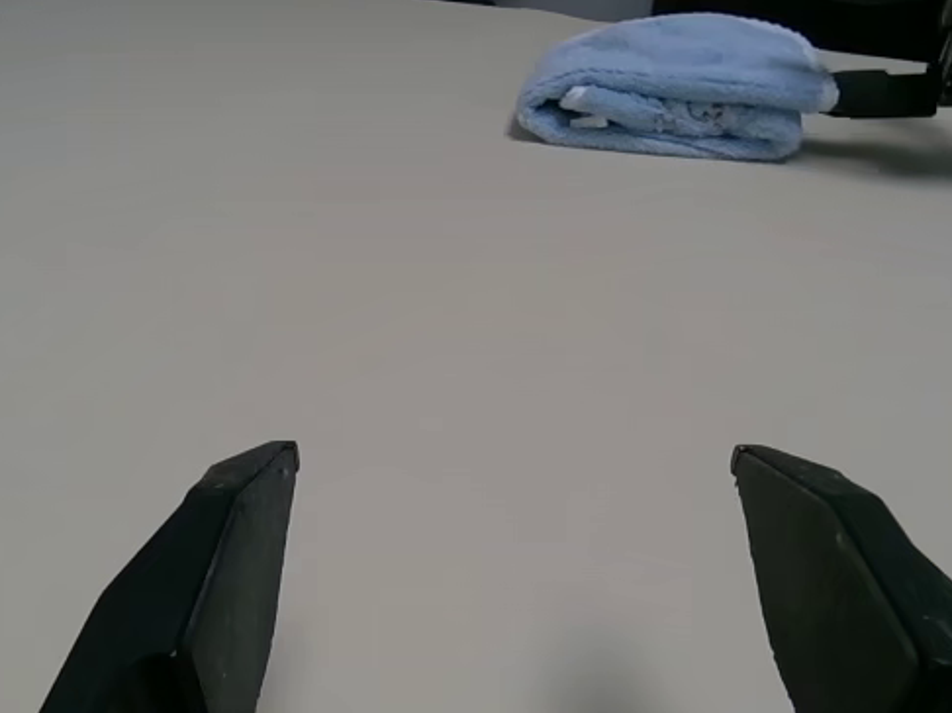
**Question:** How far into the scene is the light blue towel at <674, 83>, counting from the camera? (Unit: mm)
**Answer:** 432 mm, roughly.

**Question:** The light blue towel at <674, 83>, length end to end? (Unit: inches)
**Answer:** Looks like 6.6 in.

